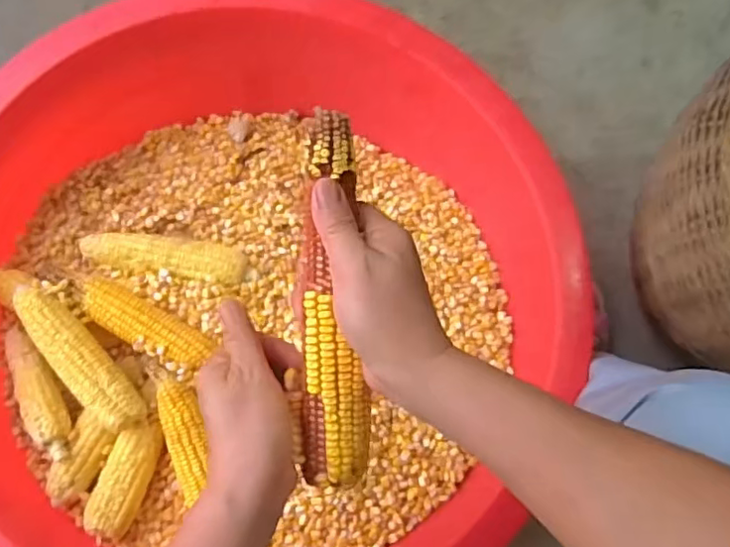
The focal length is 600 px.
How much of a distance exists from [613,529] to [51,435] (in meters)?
0.542

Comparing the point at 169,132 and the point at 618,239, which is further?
the point at 618,239

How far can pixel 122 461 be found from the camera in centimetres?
60.3

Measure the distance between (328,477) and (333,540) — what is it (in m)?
0.303

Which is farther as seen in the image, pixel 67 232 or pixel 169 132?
pixel 169 132

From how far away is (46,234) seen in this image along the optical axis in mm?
707

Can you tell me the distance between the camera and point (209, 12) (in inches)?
26.96

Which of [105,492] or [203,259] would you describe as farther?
[203,259]

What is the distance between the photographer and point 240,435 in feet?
1.059

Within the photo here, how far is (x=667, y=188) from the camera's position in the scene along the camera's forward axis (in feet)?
2.082

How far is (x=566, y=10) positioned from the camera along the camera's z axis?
36.20 inches

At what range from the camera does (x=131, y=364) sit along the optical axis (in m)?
0.655

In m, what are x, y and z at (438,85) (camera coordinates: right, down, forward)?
(0.082, -0.212, 0.708)

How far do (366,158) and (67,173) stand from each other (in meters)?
0.383

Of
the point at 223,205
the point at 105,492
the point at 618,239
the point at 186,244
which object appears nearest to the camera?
the point at 105,492

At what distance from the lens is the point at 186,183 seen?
0.757 metres

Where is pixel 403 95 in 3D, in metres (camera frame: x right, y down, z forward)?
(0.045, -0.215, 0.752)

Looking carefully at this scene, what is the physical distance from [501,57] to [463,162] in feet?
0.903

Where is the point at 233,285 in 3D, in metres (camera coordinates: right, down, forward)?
(-0.152, 0.015, 0.683)

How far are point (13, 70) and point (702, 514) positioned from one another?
29.08 inches

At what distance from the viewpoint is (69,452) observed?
59.5cm

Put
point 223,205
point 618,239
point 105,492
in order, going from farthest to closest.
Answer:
point 618,239 → point 223,205 → point 105,492

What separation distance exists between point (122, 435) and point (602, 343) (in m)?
0.589
